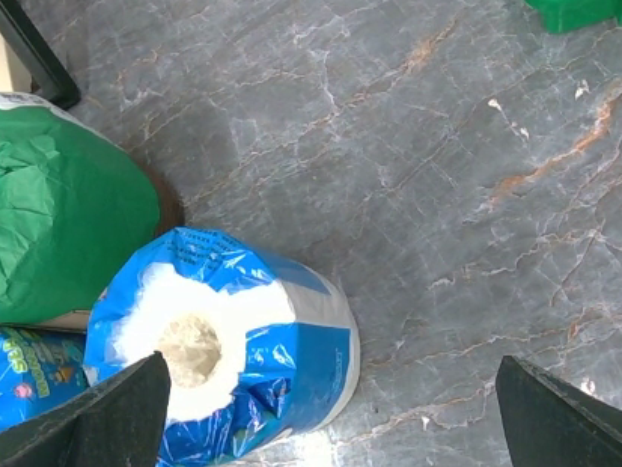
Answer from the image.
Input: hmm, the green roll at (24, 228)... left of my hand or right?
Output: Left.
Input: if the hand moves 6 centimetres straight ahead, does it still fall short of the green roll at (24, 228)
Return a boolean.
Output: True
